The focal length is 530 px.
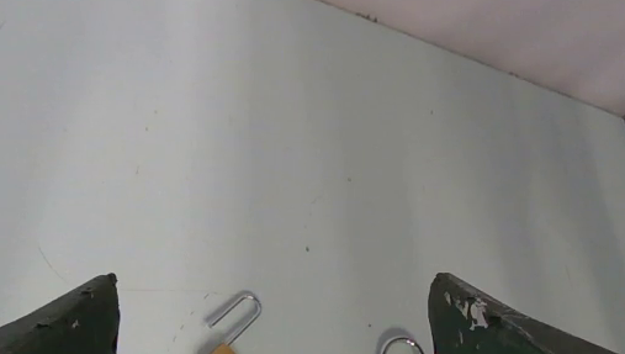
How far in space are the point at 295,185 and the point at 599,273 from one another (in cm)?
46.6

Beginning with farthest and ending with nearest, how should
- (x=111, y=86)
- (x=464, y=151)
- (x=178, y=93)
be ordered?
(x=464, y=151)
(x=178, y=93)
(x=111, y=86)

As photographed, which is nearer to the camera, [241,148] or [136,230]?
[136,230]

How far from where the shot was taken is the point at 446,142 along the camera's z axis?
2.270ft

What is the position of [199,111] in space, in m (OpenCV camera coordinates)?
(-0.113, -0.064, 0.525)

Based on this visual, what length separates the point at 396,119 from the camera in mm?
663

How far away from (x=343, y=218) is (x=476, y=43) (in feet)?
1.272

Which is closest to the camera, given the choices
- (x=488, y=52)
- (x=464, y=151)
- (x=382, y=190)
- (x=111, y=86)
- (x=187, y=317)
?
(x=187, y=317)

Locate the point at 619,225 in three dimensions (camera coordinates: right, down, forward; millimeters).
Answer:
(452, 72, 806)

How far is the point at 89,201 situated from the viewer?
1.416ft

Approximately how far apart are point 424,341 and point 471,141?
0.295 m

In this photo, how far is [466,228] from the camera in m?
0.640

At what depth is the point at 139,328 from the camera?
0.407 m

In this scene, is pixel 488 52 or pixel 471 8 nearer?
pixel 471 8

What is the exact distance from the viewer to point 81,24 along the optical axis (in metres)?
0.503

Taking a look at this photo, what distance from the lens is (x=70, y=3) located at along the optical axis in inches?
19.98

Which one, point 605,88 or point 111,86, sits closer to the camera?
point 111,86

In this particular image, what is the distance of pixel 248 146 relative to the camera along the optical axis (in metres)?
0.537

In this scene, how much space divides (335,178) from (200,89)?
16.9 centimetres

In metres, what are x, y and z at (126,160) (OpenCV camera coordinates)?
(-0.166, -0.014, 0.464)

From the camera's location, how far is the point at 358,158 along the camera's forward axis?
603mm

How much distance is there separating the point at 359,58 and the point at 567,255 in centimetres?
37.7

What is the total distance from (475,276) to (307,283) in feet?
0.730
